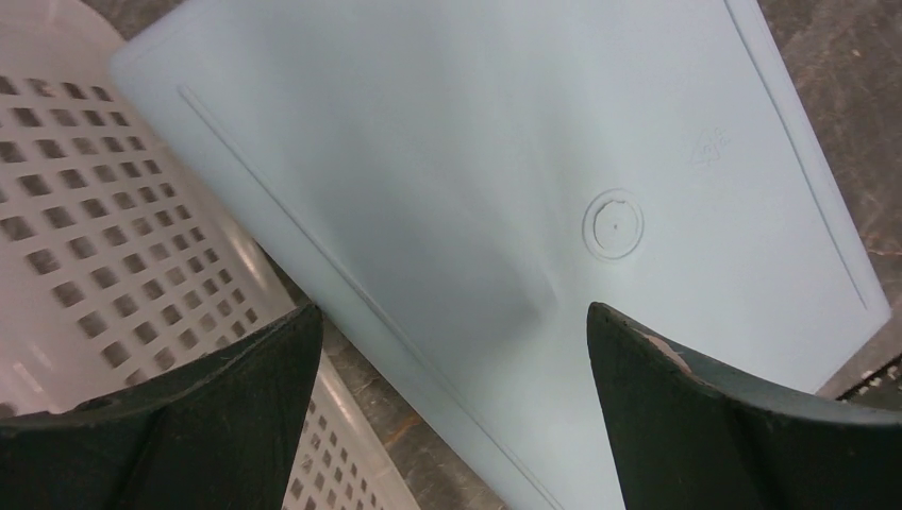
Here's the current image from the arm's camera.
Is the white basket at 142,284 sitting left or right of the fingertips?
Left.
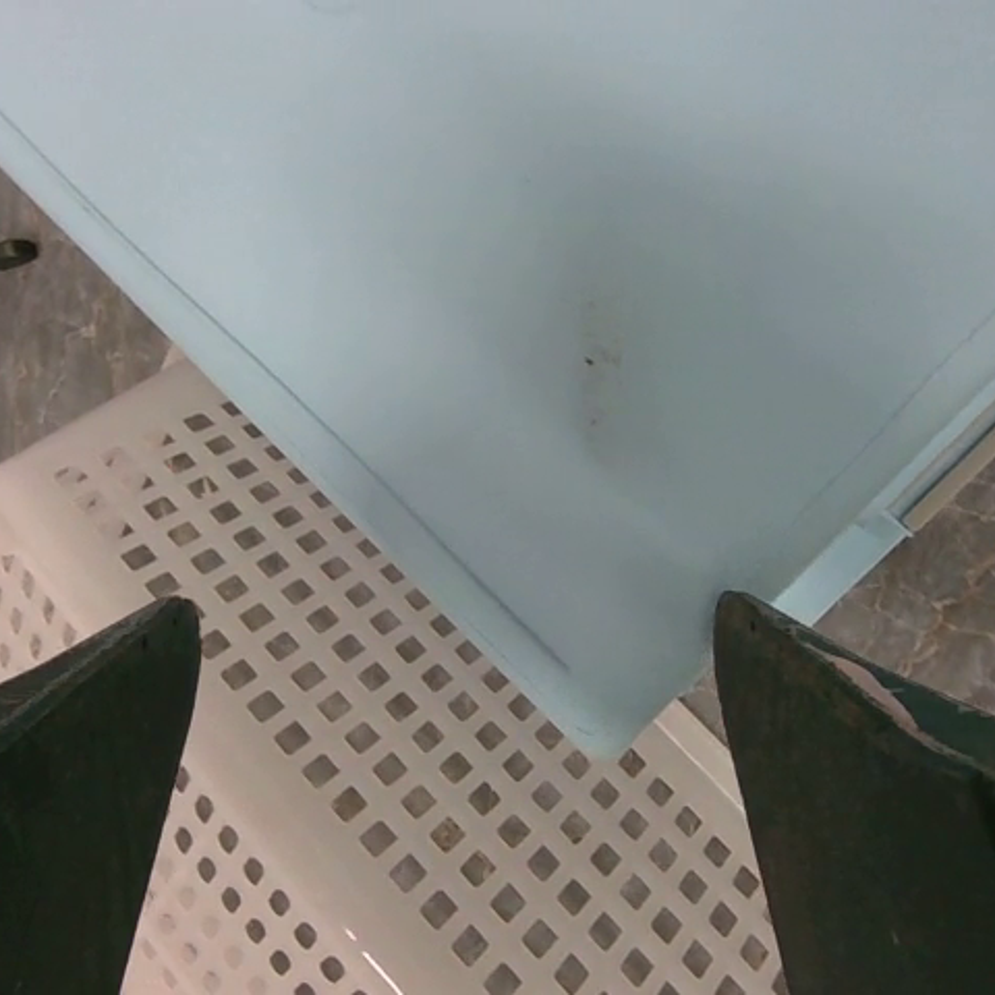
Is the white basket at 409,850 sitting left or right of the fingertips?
Left.
